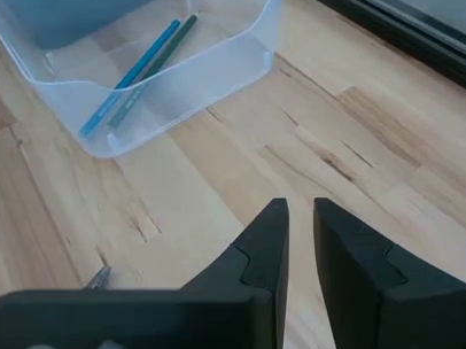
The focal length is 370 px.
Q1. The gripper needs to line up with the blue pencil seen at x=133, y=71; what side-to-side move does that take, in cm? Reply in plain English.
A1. 12.6 cm left, approximately.

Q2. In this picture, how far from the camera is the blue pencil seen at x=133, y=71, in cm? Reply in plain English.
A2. Depth: 32.7 cm.

